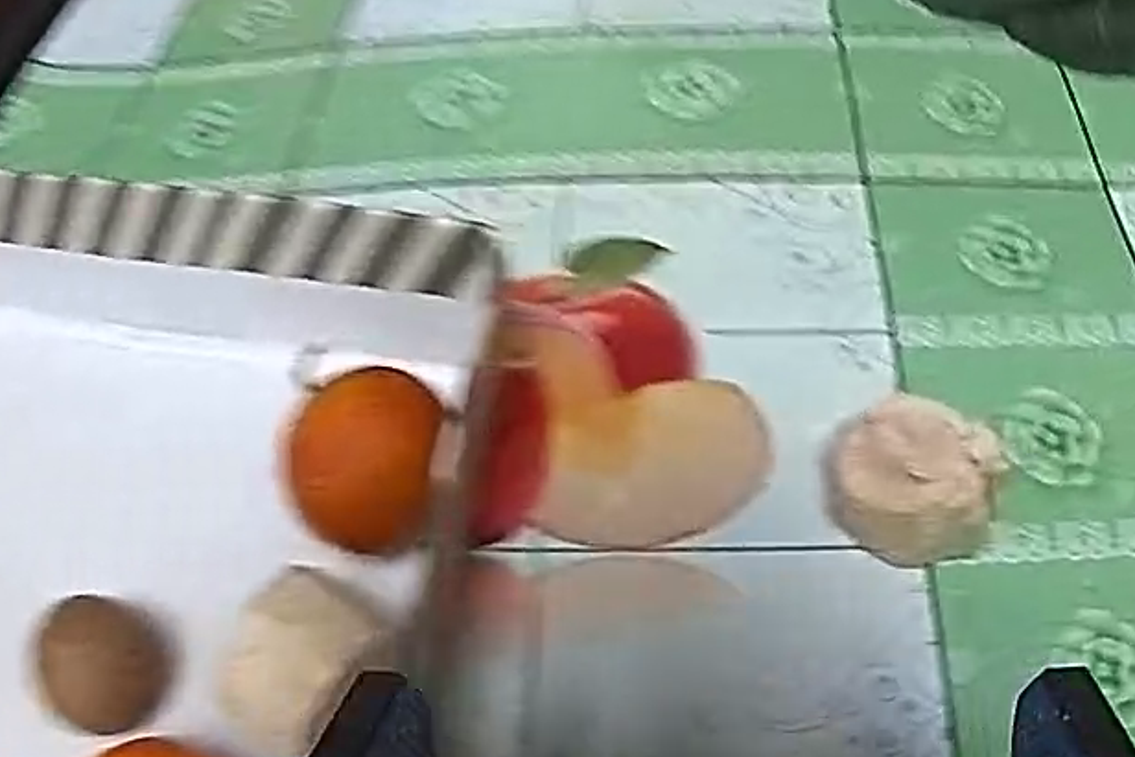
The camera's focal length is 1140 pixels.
**Judging by the photo, is the beige chunk more to the left or more to the right than the brown round fruit near (100, 662)?
a. left b. right**
b

**To put the beige chunk at the brown round fruit near (100, 662), which way in the frame must it move? Pick up or down.
a. up b. down**
b

**is a 0.067 metres opening between the fingers wide enough for the beige chunk?
a. Yes b. No**
a

